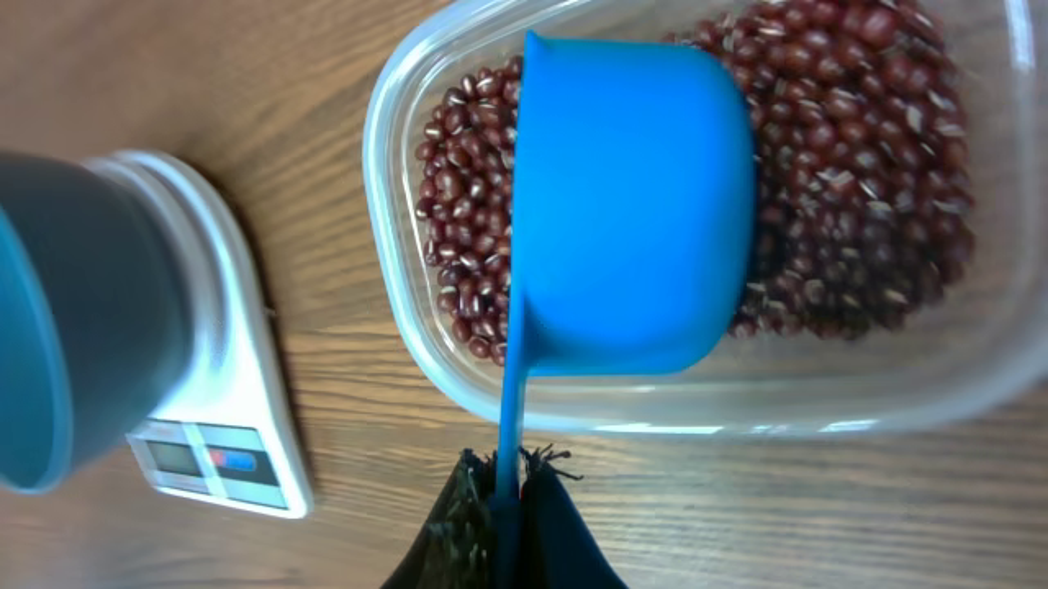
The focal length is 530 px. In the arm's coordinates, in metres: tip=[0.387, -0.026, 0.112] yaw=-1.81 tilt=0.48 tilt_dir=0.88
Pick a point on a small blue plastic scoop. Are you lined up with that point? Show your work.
Small blue plastic scoop: pixel (634, 197)
Going straight down, the gripper lands at: (614, 373)
Error right in the image: about 0.012 m
Error up in the image: about 0.050 m
Image right, in the arm's axes = (cos(yaw), sin(yaw)) = (cos(-1.81), sin(-1.81)) = (-0.237, -0.972)
Image up, in the arm's axes = (-sin(yaw), cos(yaw)) = (0.972, -0.237)
Move = error right * image right + error up * image up = 0.012 * (-0.237, -0.972) + 0.050 * (0.972, -0.237) = (0.046, -0.024) m
Target = tip + move = (0.387, -0.026) + (0.046, -0.024) = (0.433, -0.050) m
Distance to move = sqrt(0.046^2 + (-0.024)^2) = 0.052 m
Lined up (within 0.02 m)? 0.052 >= 0.02, so no
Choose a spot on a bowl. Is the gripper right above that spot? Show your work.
Bowl: pixel (911, 378)
Going straight down, the gripper lands at: (614, 373)
Error right in the image: about 0.066 m
Error up in the image: about 0.012 m
Image right, in the arm's axes = (cos(yaw), sin(yaw)) = (cos(-1.81), sin(-1.81)) = (-0.237, -0.972)
Image up, in the arm's axes = (-sin(yaw), cos(yaw)) = (0.972, -0.237)
Move = error right * image right + error up * image up = 0.066 * (-0.237, -0.972) + 0.012 * (0.972, -0.237) = (-0.004, -0.067) m
Target = tip + move = (0.387, -0.026) + (-0.004, -0.067) = (0.383, -0.093) m
Distance to move = sqrt((-0.004)^2 + (-0.067)^2) = 0.067 m
Lined up (within 0.02 m)? 0.067 >= 0.02, so no
